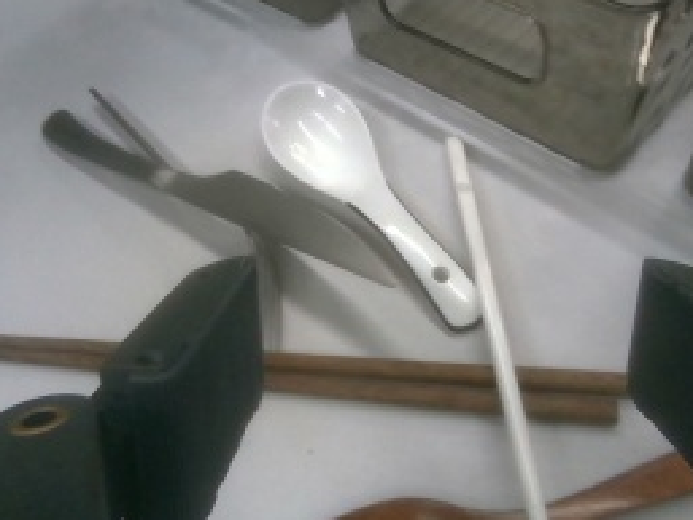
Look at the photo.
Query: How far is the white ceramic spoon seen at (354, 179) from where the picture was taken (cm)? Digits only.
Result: 23.9
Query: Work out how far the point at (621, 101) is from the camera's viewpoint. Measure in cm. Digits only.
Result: 19.7
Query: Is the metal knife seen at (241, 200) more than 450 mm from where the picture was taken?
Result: Nope
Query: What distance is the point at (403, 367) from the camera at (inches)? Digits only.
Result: 7.8
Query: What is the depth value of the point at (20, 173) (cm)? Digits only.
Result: 30.3
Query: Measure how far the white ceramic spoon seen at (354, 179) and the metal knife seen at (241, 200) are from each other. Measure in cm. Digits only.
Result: 4.6
